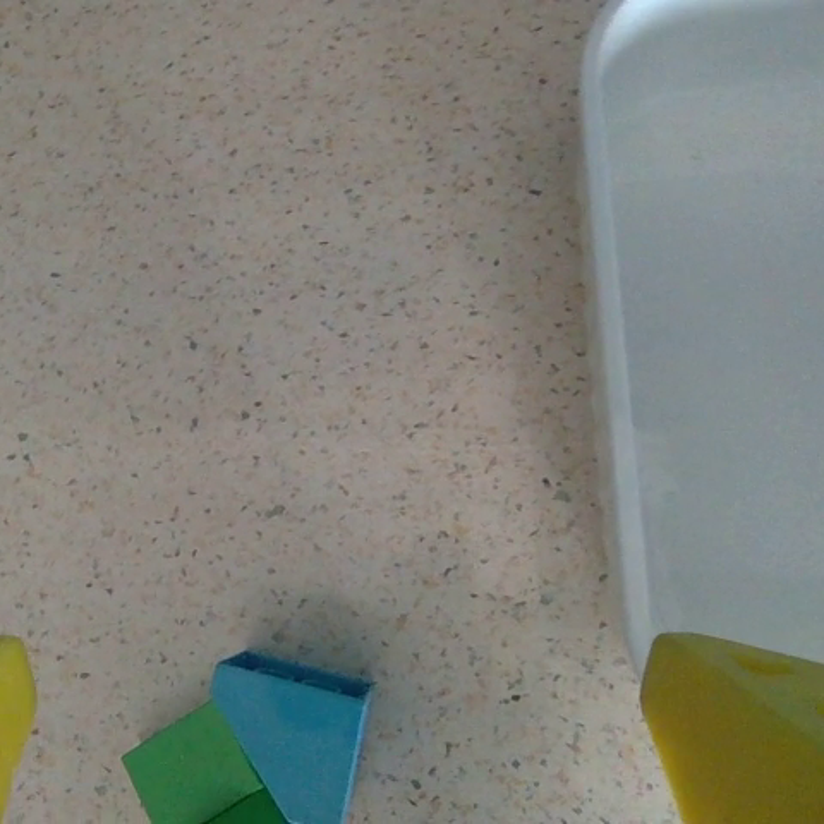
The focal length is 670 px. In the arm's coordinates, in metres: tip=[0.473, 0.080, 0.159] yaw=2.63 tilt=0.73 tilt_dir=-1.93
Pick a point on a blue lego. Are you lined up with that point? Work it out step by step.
Blue lego: pixel (297, 716)
Spot straight below the gripper: (389, 626)
Offset right in the picture ≈ -0.027 m
Offset up in the picture ≈ -0.025 m
Picture right, in the arm's axes = (cos(yaw), sin(yaw)) = (cos(2.63), sin(2.63)) = (-0.872, 0.490)
Picture up, in the arm's axes = (-sin(yaw), cos(yaw)) = (-0.490, -0.872)
Move = offset right × picture right + offset up × picture up = -0.027 × (-0.872, 0.490) + (-0.025) × (-0.490, -0.872) = (0.036, 0.009) m
Target = tip + move = (0.473, 0.080) + (0.036, 0.009) = (0.509, 0.089) m
Length of the move = √(0.036² + 0.009²) = 0.037 m
Lined up (within 0.02 m)? 0.037 ≥ 0.02, so no
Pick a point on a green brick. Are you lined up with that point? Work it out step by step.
Green brick: pixel (191, 773)
Spot straight below the gripper: (389, 626)
Offset right in the picture ≈ -0.065 m
Offset up in the picture ≈ -0.046 m
Picture right, in the arm's axes = (cos(yaw), sin(yaw)) = (cos(2.63), sin(2.63)) = (-0.872, 0.490)
Picture up, in the arm's axes = (-sin(yaw), cos(yaw)) = (-0.490, -0.872)
Move = offset right × picture right + offset up × picture up = -0.065 × (-0.872, 0.490) + (-0.046) × (-0.490, -0.872) = (0.079, 0.008) m
Target = tip + move = (0.473, 0.080) + (0.079, 0.008) = (0.552, 0.088) m
Length of the move = √(0.079² + 0.008²) = 0.079 m
Lined up (within 0.02 m)? 0.079 ≥ 0.02, so no
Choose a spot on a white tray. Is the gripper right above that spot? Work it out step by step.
White tray: pixel (728, 110)
Spot straight below the gripper: (389, 626)
Offset right in the picture ≈ 0.135 m
Offset up in the picture ≈ 0.188 m
Picture right, in the arm's axes = (cos(yaw), sin(yaw)) = (cos(2.63), sin(2.63)) = (-0.872, 0.490)
Picture up, in the arm's axes = (-sin(yaw), cos(yaw)) = (-0.490, -0.872)
Move = offset right × picture right + offset up × picture up = 0.135 × (-0.872, 0.490) + 0.188 × (-0.490, -0.872) = (-0.210, -0.098) m
Target = tip + move = (0.473, 0.080) + (-0.210, -0.098) = (0.263, -0.018) m
Length of the move = √((-0.210)² + (-0.098)²) = 0.232 m
Lined up (within 0.02 m)? 0.232 ≥ 0.02, so no
